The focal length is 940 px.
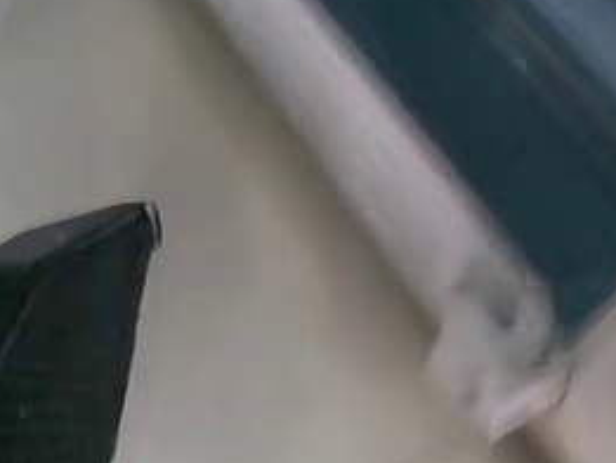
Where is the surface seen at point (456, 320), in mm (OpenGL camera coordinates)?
(33, -19, -203)

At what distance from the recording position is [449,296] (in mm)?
206

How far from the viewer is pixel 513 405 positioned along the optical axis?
19.5cm

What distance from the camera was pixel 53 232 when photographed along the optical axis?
0.306 ft

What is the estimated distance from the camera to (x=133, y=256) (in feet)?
0.327

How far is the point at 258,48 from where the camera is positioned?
236 millimetres

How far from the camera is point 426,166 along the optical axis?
21.1 centimetres

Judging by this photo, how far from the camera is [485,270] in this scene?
20.1 cm

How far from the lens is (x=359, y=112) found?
216 mm

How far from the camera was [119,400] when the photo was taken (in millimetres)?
93
